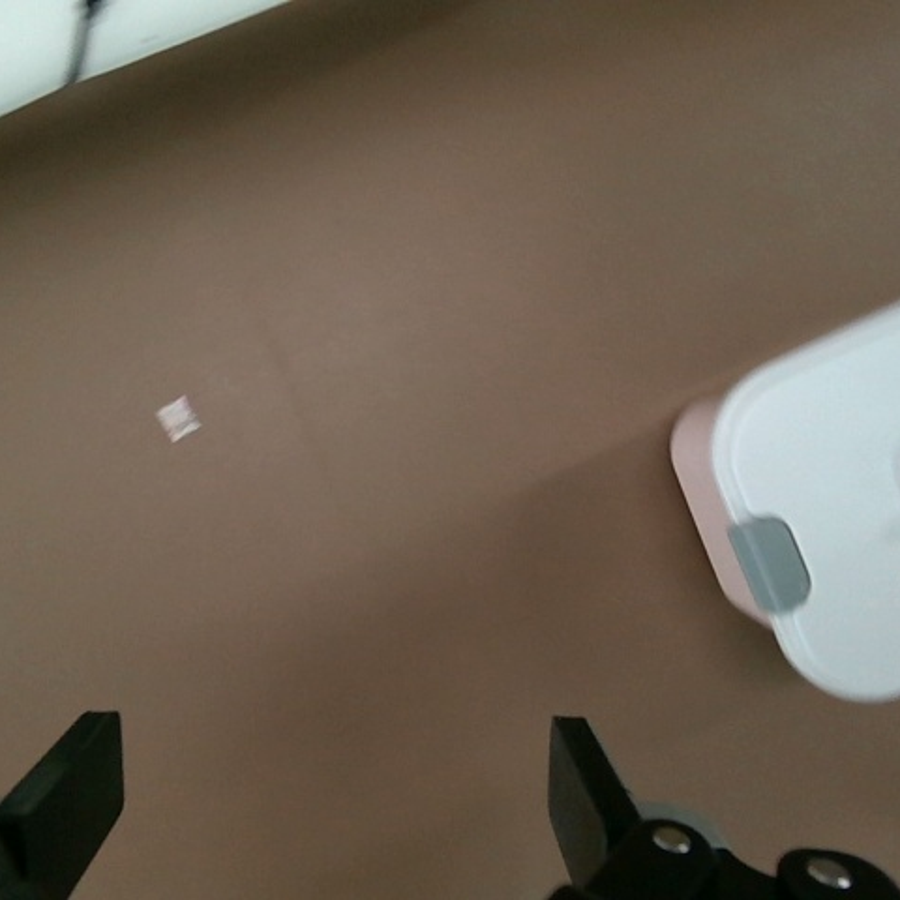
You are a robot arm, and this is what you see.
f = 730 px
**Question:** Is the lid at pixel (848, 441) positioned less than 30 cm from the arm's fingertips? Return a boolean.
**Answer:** false

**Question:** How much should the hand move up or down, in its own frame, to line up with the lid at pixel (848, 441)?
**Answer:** up 4.8 cm

